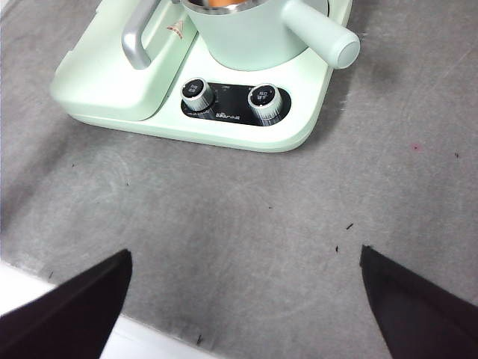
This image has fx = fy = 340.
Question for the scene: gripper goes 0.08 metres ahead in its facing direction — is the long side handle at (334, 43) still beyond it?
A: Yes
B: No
A
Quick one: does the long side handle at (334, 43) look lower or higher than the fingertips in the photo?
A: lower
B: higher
B
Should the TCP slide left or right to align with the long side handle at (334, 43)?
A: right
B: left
A
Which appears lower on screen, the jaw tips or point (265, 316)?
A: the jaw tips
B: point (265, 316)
B
